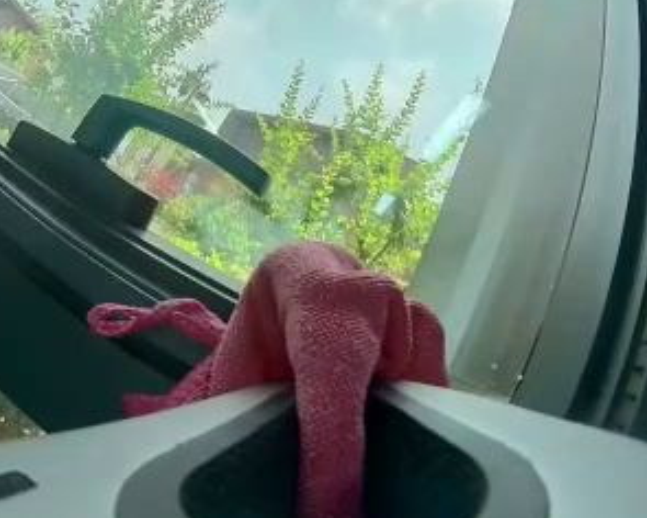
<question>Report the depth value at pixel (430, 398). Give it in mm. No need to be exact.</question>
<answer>Maybe 87 mm.</answer>
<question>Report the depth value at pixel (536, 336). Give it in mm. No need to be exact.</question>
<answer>Maybe 208 mm.</answer>
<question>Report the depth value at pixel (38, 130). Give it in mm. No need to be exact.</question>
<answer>Maybe 160 mm.</answer>
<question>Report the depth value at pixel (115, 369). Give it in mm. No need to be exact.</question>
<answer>Maybe 127 mm.</answer>
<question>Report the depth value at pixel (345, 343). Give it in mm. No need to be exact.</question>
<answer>Maybe 95 mm.</answer>
